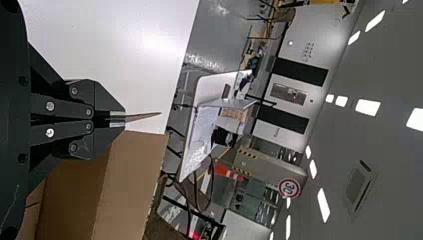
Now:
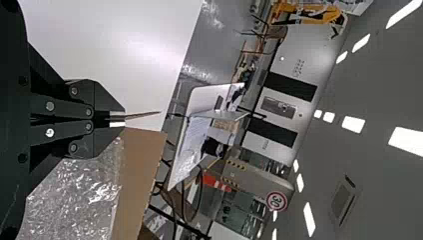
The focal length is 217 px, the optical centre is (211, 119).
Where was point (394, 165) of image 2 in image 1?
[413, 148]
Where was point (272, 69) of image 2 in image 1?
[281, 54]
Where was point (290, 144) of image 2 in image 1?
[302, 131]
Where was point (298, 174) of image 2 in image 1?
[311, 160]
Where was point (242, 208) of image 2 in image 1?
[256, 196]
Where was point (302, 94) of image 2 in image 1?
[313, 79]
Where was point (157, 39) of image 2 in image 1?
[155, 25]
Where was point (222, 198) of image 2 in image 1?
[235, 187]
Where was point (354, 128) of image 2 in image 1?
[369, 111]
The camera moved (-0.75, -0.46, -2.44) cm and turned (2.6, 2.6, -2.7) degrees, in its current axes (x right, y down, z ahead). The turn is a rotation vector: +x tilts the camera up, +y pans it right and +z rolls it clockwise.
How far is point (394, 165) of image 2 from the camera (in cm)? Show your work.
In image 1: (413, 148)
Lens distortion: small
Without the rotation = (413, 148) rotated by (-2.6, -2.6, 2.7) degrees = (395, 166)
Parallax in x = 395 - 394 = 1 px, too small to triangulate
Depth ≈ 277.0 cm
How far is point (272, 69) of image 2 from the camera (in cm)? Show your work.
In image 1: (281, 54)
Lens distortion: small
Without the rotation = (281, 54) rotated by (-2.6, -2.6, 2.7) degrees = (272, 68)
Parallax in y = 68 - 69 = -1 px, too small to triangulate
Depth ≈ 989.7 cm
